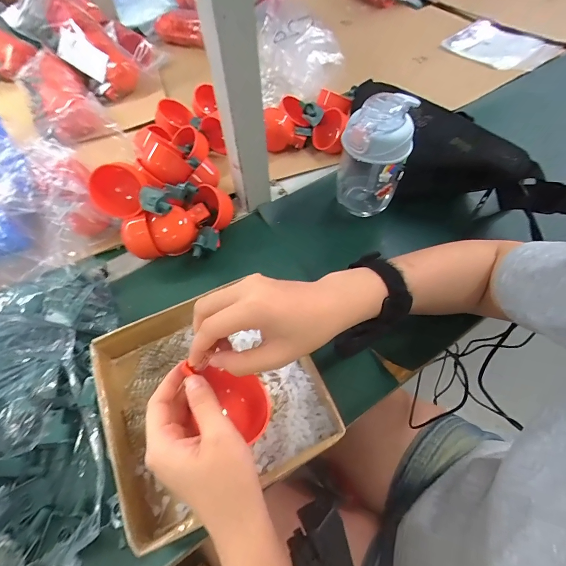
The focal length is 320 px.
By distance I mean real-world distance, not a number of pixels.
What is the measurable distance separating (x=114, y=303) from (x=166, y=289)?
63mm

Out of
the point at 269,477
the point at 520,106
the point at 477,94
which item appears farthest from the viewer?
the point at 477,94

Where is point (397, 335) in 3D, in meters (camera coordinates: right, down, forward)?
(0.130, 0.059, 0.361)

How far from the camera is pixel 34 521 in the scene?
10.32 inches

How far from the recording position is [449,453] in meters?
0.430

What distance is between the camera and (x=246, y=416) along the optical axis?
11.14 inches

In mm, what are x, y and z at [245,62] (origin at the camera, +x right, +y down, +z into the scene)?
(-36, -215, 311)

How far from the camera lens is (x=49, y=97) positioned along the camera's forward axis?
0.572 meters

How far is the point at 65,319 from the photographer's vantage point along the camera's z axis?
0.353m

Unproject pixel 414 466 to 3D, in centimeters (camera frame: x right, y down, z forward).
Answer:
(17.7, 24.8, 43.2)

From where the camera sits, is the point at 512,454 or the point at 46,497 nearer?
the point at 512,454

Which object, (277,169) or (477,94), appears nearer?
(277,169)

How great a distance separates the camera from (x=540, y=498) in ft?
0.707

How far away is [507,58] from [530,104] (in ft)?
0.436

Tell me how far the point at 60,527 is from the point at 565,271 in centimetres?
45.9

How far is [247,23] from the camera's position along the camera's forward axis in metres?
0.286

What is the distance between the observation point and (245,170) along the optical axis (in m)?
0.414

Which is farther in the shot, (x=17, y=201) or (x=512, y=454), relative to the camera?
(x=17, y=201)

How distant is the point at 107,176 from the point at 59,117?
0.292 metres

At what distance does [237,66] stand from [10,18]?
2.152 feet

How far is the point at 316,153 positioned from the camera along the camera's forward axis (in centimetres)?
53.7

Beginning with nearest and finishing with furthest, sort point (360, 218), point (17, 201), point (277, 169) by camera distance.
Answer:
point (17, 201) < point (360, 218) < point (277, 169)

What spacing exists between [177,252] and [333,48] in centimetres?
48.0
